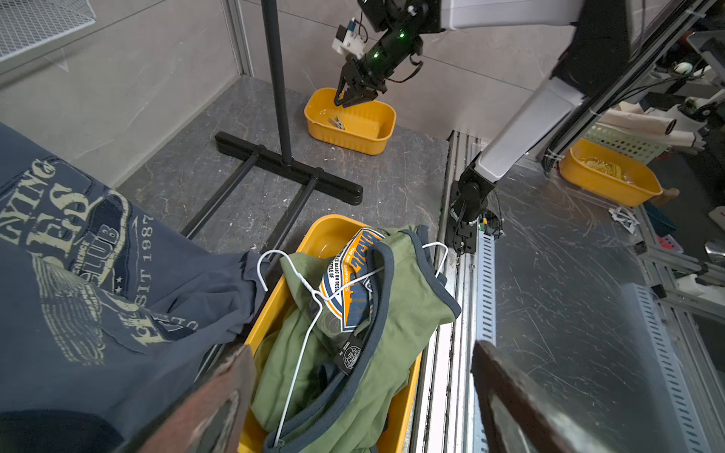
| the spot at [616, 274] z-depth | 24.2 inches |
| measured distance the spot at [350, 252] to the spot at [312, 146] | 16.1 inches |
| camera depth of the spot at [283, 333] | 14.5 inches |
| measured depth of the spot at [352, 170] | 26.8 inches |
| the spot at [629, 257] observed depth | 25.5 inches |
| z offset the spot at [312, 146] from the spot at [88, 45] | 9.6 inches |
